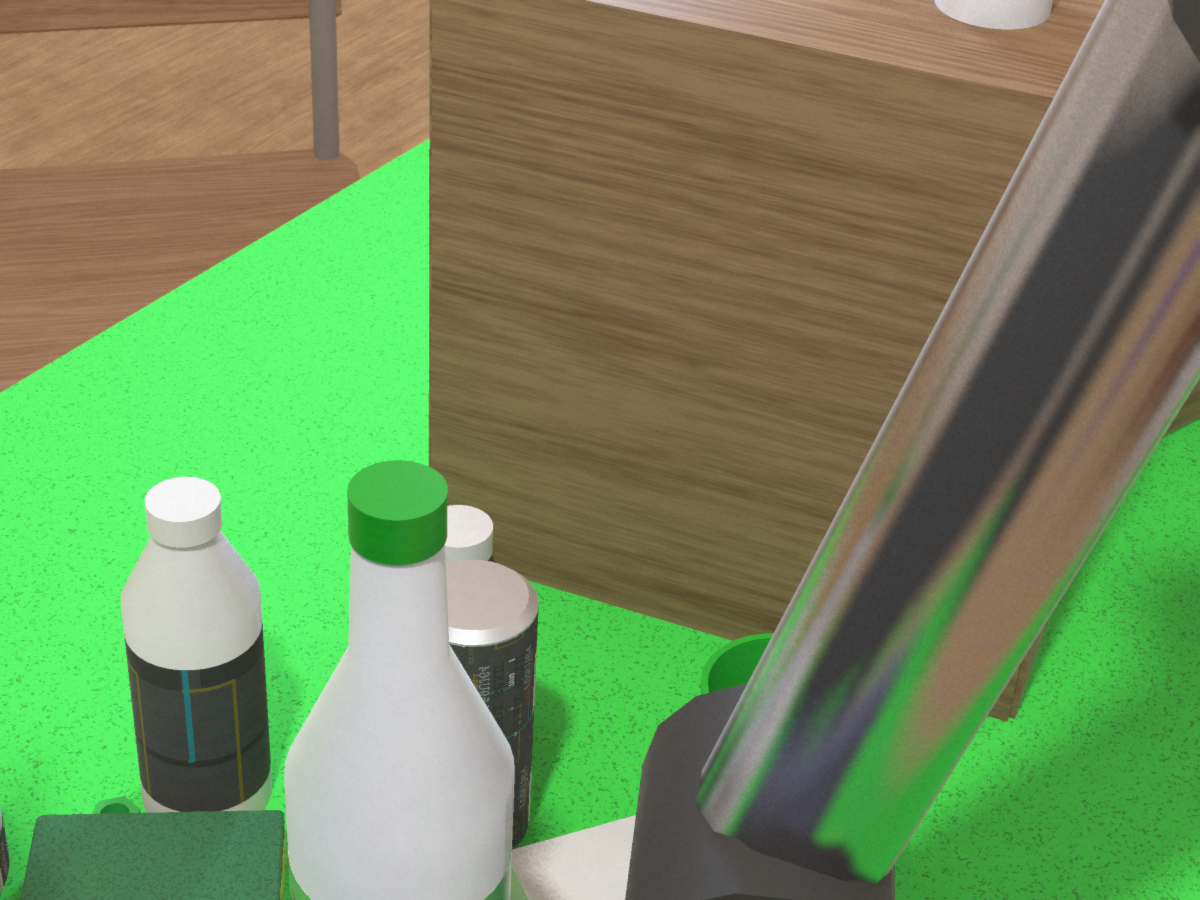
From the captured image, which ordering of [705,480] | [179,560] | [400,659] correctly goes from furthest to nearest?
[705,480] → [179,560] → [400,659]

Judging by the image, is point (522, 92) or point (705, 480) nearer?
point (522, 92)

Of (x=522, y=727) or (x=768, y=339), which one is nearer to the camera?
(x=522, y=727)

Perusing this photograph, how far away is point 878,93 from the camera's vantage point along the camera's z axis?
84.0 cm

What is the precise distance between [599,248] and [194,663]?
259mm

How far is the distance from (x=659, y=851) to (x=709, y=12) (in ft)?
1.228

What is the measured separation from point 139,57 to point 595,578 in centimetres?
264.5

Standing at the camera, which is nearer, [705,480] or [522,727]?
[522,727]

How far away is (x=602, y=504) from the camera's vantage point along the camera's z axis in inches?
39.86

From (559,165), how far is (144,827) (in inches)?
13.30

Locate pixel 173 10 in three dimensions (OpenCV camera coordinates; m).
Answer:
(-0.436, -0.449, 2.109)

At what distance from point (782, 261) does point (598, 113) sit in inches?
4.04

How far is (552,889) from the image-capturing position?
33.96 inches

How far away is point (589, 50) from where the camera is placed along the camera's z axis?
0.880 metres

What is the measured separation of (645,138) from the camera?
89.2 cm

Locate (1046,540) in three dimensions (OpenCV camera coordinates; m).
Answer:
(0.120, 0.024, 0.553)

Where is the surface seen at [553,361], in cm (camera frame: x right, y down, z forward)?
(-2.2, -4.2, 97.6)

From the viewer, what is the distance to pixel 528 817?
0.906 m

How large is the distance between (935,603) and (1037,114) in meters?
0.316

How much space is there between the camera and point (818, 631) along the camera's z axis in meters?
0.598

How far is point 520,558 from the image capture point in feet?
3.452

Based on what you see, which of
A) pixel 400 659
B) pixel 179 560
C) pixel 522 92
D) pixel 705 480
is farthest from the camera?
pixel 705 480

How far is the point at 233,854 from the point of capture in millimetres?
862
